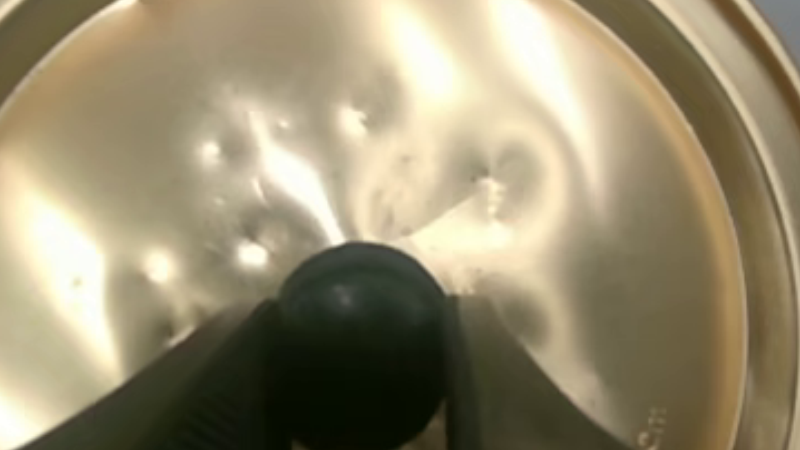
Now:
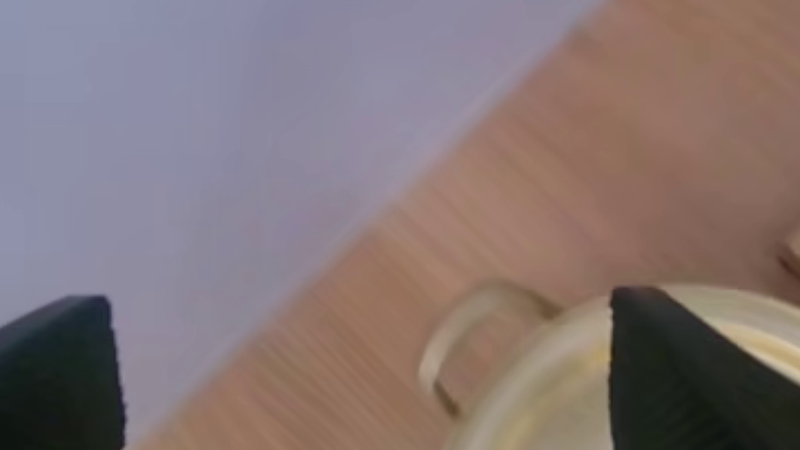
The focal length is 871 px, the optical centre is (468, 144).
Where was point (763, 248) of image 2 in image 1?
out of view
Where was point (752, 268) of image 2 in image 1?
out of view
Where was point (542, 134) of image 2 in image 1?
out of view
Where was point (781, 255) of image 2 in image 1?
out of view
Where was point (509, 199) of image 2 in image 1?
out of view
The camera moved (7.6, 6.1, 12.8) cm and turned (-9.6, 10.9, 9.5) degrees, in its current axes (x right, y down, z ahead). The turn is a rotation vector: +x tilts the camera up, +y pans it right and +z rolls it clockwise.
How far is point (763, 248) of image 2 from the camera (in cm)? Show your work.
Match in image 1: out of view, so can't triangulate
Estimated depth ≈ 36.3 cm
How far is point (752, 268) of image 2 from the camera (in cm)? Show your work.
Match in image 1: out of view, so can't triangulate
Estimated depth ≈ 36.1 cm
